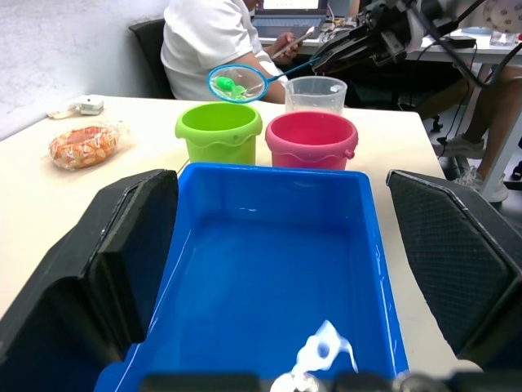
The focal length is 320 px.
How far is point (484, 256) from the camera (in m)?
0.06
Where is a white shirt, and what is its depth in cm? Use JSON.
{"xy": [212, 40], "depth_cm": 82.9}
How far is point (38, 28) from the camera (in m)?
0.66
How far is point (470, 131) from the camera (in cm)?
148.0
